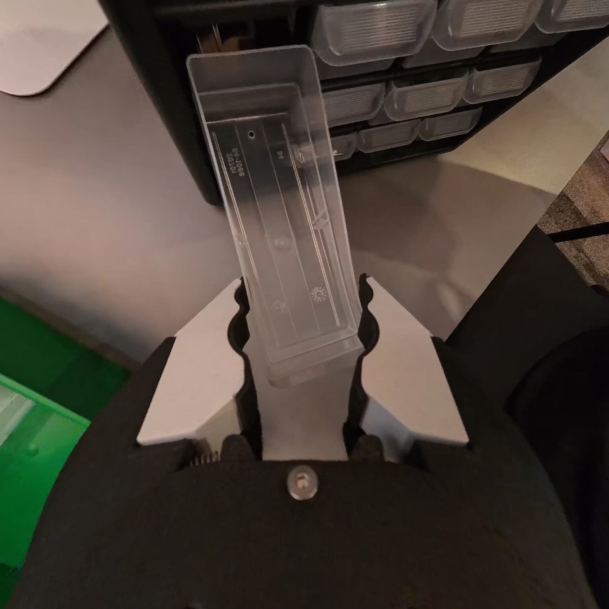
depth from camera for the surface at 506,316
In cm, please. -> Looks like 31.3 cm.
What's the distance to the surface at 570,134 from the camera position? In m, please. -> It's about 0.312 m away.
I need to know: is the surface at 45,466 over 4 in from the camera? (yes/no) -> Yes.
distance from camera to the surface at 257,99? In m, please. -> That's 0.130 m.
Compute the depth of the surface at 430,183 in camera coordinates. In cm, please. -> Its depth is about 28.1 cm.
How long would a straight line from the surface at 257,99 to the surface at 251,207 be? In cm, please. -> Around 5.2 cm, point to point.
